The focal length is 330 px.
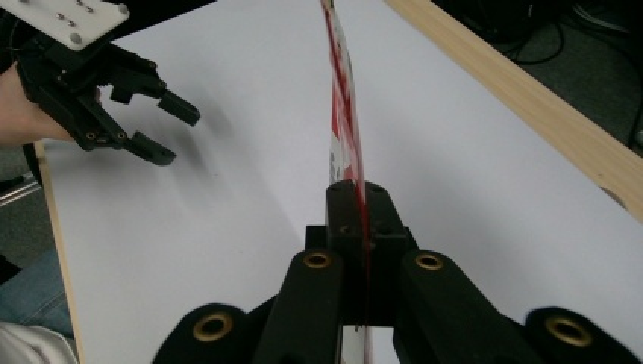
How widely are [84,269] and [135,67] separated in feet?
0.69

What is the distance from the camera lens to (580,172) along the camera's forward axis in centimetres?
33.9

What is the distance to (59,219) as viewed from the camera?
363mm

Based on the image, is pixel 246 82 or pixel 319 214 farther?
pixel 246 82

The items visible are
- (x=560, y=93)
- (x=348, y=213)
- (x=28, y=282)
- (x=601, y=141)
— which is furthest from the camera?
(x=560, y=93)

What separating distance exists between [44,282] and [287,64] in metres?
0.43

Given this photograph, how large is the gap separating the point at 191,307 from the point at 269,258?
0.08 m

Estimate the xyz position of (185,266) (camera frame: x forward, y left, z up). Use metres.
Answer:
(0.323, 0.133, -0.083)

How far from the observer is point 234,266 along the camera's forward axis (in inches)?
12.53

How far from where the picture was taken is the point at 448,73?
417 millimetres

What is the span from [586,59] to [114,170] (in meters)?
1.67

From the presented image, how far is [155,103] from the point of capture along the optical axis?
1.420ft

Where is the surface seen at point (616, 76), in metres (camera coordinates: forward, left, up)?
(1.260, -1.134, 0.405)

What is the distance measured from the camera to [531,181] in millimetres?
338

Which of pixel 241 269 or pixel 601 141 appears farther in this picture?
pixel 601 141

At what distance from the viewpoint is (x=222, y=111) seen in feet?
1.36

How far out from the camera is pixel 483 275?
0.974 feet

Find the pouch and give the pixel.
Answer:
(345, 129)
